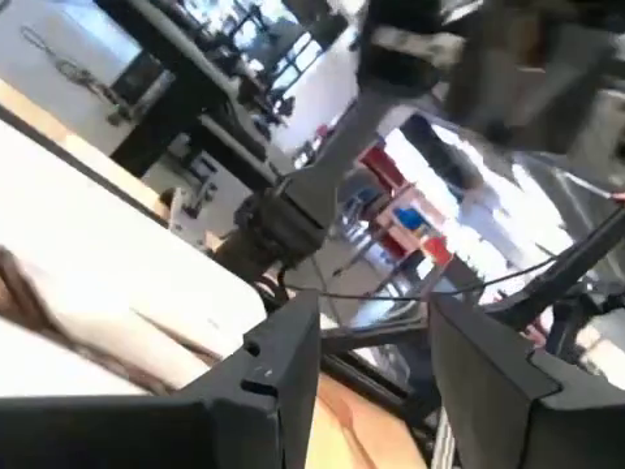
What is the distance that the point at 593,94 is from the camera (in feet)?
0.633

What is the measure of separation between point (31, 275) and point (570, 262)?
59.0 centimetres

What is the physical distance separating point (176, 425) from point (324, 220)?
0.416 metres

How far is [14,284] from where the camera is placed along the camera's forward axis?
238 mm

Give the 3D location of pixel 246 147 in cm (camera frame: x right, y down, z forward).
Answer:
(-14.4, -19.3, 95.5)

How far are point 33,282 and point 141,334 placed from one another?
2.96 inches

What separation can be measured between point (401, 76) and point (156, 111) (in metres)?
0.806

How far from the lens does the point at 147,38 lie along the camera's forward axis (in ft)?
2.826

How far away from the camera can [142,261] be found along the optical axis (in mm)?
347

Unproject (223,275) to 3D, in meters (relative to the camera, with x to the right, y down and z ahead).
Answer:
(-0.088, 0.041, 0.426)

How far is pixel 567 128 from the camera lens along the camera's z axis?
0.198 m

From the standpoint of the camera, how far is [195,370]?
0.318 m

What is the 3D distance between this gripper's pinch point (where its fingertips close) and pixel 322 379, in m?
0.443

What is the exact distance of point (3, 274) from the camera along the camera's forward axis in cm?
23.6

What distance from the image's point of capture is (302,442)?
3.06 inches

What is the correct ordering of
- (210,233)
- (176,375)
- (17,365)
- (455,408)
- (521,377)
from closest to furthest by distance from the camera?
(521,377)
(455,408)
(17,365)
(176,375)
(210,233)

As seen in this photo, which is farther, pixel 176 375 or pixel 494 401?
pixel 176 375

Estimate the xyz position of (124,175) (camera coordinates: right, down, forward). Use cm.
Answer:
(-23.7, -7.5, 55.1)

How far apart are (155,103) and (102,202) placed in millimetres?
631

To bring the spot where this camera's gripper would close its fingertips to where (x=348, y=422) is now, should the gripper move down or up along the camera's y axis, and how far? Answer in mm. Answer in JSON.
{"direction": "down", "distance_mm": 199}

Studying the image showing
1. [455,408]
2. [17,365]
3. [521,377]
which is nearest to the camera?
[521,377]

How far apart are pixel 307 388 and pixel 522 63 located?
17.8 centimetres

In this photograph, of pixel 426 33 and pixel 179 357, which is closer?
pixel 426 33

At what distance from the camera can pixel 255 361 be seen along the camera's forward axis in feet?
0.219

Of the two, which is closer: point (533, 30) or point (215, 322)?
point (533, 30)

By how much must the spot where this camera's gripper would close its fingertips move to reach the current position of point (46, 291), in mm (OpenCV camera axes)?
(-173, 13, 148)

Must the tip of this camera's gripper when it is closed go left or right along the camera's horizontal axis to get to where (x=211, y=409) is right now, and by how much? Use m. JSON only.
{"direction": "left", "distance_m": 0.026}
